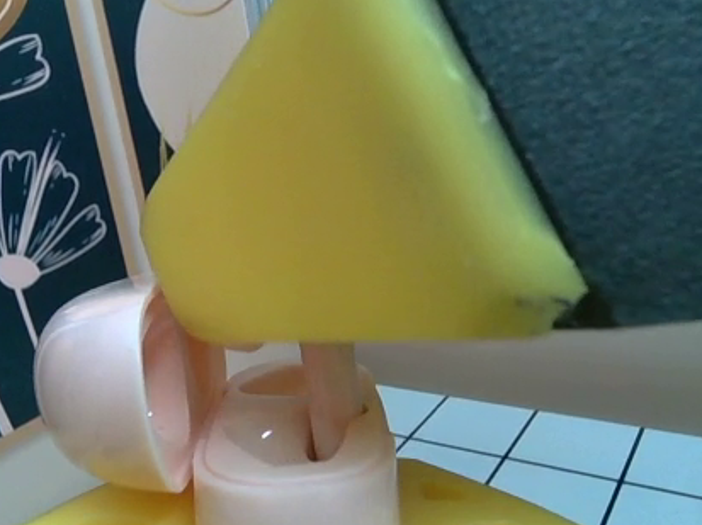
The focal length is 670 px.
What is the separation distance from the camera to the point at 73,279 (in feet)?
2.04

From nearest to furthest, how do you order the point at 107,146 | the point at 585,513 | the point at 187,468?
the point at 187,468
the point at 585,513
the point at 107,146

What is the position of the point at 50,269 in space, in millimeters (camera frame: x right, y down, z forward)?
(-278, 6, 601)

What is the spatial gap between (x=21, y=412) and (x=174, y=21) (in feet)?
1.42

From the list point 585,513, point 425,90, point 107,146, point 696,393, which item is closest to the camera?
point 425,90

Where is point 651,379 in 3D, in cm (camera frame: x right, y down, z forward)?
(30.8, 12.0, 71.8)

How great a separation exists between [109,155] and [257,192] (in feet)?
2.12

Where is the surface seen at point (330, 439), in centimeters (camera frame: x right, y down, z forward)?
(-0.2, 1.9, 7.2)

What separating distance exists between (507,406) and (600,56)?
71.9cm

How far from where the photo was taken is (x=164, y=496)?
72 mm

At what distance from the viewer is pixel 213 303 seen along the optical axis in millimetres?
64

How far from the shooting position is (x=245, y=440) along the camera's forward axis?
70mm

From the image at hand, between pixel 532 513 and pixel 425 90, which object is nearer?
pixel 425 90

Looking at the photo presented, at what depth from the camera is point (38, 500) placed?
0.59 meters

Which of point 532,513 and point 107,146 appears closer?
point 532,513

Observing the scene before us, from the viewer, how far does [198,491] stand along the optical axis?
63mm

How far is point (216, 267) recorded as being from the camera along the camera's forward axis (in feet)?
0.21

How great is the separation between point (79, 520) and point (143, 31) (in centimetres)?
69.6

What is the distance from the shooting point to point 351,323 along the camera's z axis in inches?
2.19

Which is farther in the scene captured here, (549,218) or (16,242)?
(16,242)

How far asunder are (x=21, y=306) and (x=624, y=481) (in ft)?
1.78

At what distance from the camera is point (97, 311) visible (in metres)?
0.07

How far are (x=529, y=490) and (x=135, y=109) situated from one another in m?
0.52
